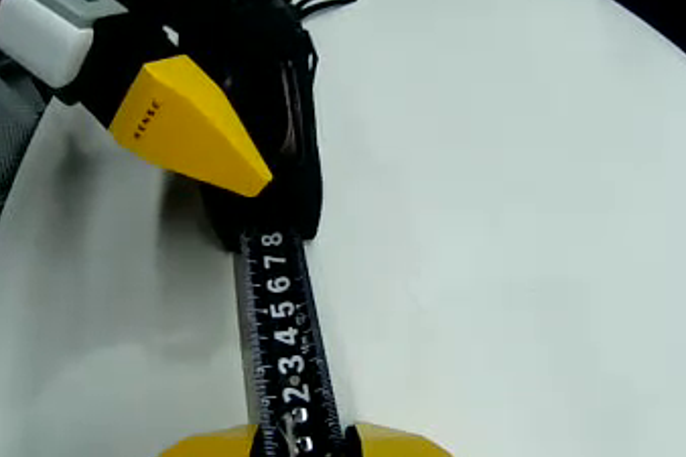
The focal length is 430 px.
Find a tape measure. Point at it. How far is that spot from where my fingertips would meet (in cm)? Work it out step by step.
Where the fingertips would meet: pixel (304, 421), depth ~ 12.5 cm
Tape measure: pixel (283, 346), depth ~ 12.8 cm
Ahead = object depth - fingertip depth = 12.8 - 12.5 = 0.3 cm
Right of the fingertips ~ -0.7 cm
Down from the fingertips ~ -2.5 cm
Total distance = sqrt(ahead**2 + right**2 + down**2) = sqrt(0.3**2 + (-0.7)**2 + (-2.5)**2) = 2.6 cm
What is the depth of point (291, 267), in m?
0.148
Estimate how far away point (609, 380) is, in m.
0.121
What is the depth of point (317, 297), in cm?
15.6
